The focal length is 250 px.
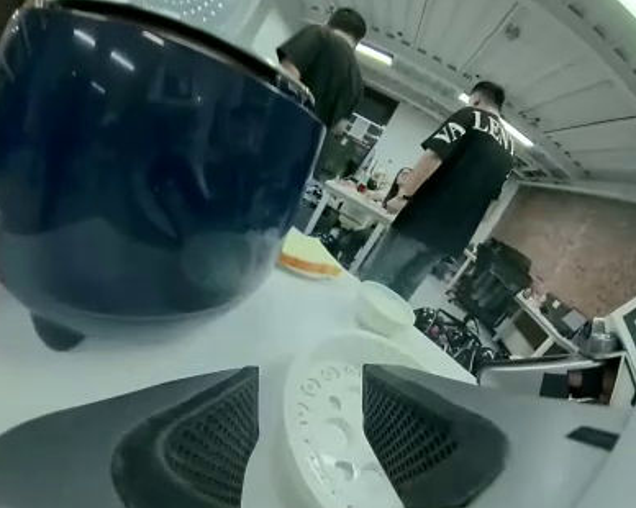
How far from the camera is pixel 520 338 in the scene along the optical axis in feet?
8.555

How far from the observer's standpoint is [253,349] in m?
0.237

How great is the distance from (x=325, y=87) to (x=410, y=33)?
9.351 feet

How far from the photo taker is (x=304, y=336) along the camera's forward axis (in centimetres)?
28.9

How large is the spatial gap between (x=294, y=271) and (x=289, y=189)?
261 mm

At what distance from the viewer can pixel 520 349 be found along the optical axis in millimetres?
2530

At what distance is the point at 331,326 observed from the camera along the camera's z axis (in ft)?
1.082

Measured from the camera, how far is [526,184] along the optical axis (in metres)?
4.020

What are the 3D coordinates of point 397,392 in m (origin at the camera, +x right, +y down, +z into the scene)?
(0.027, 0.047, 0.077)

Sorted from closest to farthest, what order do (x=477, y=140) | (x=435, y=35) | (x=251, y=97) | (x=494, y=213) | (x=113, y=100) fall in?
(x=113, y=100), (x=251, y=97), (x=477, y=140), (x=435, y=35), (x=494, y=213)

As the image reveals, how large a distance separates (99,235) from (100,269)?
0.019 m

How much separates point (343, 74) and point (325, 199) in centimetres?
109.2

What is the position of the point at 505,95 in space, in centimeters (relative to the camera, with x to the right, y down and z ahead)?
(253.0, -209.4, 250.0)

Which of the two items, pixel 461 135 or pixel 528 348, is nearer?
pixel 461 135

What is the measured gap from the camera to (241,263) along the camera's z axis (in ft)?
0.541

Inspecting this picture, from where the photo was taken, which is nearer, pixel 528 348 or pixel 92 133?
pixel 92 133

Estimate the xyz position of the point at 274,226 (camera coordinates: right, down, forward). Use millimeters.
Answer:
(-30, -19, 170)

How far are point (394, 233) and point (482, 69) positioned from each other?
2933 millimetres

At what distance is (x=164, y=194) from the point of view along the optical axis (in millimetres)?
100

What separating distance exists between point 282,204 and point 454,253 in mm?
1228

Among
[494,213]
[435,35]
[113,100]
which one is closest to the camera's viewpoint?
[113,100]

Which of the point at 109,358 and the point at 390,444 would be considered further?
the point at 109,358

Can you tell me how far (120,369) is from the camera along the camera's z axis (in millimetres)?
148
